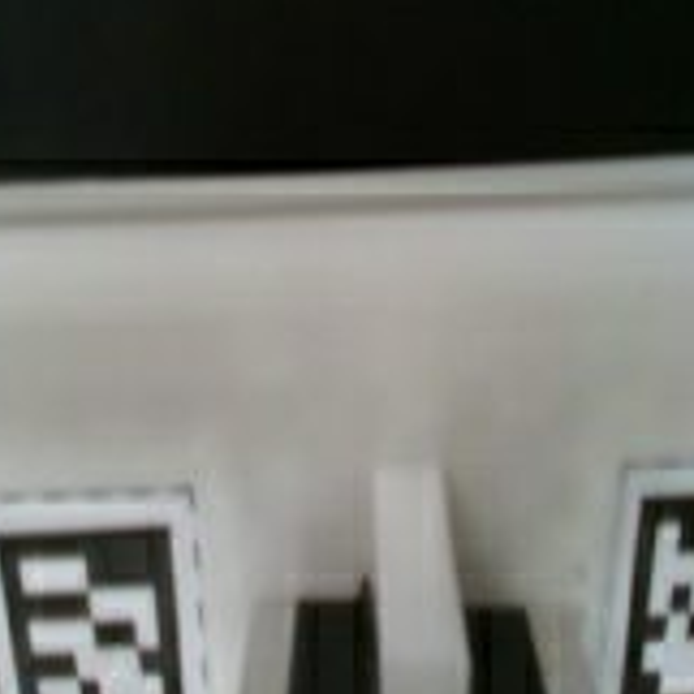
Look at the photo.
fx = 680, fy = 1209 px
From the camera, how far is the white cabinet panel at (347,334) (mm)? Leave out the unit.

103

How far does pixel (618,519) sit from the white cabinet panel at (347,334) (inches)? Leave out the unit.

1.9

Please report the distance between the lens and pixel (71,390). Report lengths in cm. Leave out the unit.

10.6

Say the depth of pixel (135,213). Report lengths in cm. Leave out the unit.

10.0

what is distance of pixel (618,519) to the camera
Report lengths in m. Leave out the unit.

0.111

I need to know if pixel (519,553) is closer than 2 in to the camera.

nope

